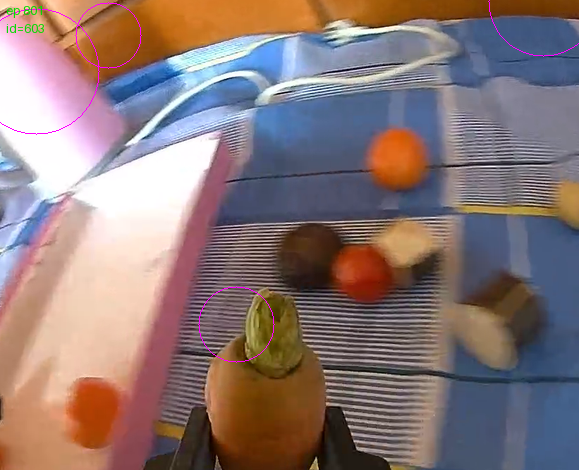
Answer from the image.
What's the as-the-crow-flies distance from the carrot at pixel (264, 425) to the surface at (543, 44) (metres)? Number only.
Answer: 0.419
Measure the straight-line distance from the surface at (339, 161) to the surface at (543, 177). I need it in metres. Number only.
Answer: 0.143
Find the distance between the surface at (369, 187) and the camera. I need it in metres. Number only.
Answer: 0.283
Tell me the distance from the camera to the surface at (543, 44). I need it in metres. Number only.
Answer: 0.336
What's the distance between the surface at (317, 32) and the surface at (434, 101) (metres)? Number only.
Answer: 0.238
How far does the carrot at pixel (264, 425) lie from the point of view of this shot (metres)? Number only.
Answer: 0.093
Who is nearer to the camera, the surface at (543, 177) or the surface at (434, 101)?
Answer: surface at (543, 177)
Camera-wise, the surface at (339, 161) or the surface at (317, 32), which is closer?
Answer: surface at (339, 161)
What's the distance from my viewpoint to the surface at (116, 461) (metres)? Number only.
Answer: 0.165
